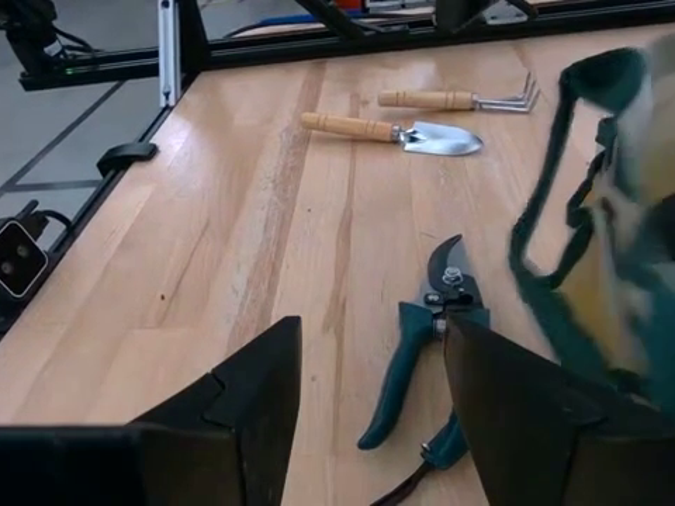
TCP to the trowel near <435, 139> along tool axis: 332 mm
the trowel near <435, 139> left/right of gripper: right
